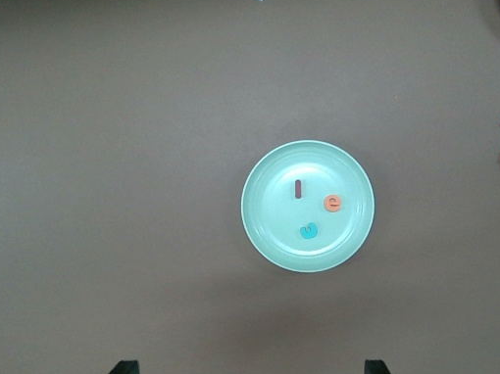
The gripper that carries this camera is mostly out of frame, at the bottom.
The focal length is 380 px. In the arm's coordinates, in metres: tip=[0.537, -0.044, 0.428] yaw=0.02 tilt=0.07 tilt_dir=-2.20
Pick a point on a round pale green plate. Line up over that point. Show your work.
Round pale green plate: pixel (277, 217)
Going straight down, the gripper lands at: (283, 224)
Gap right in the picture ≈ -0.008 m
Gap up in the picture ≈ 0.010 m
Picture right, in the arm's axes = (cos(yaw), sin(yaw)) = (cos(0.02), sin(0.02)) = (1.000, 0.020)
Picture up, in the arm's axes = (-sin(yaw), cos(yaw)) = (-0.020, 1.000)
Move = gap right · picture right + gap up · picture up = -0.008 · (1.000, 0.020) + 0.010 · (-0.020, 1.000) = (-0.008, 0.010) m
Goal = tip + move = (0.537, -0.044) + (-0.008, 0.010) = (0.529, -0.034) m
Distance to move = √((-0.008)² + 0.010²) = 0.013 m
Already lined up (within 0.02 m)? 0.013 < 0.02, so yes
